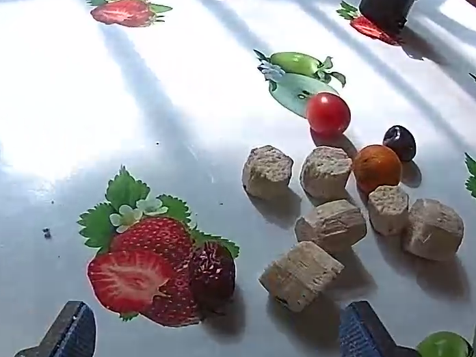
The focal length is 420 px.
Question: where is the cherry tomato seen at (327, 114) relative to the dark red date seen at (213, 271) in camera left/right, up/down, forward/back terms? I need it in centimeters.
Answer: Right by 7.0 cm, then up by 8.3 cm, then forward by 7.6 cm

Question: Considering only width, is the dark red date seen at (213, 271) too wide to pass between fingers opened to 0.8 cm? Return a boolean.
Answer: True

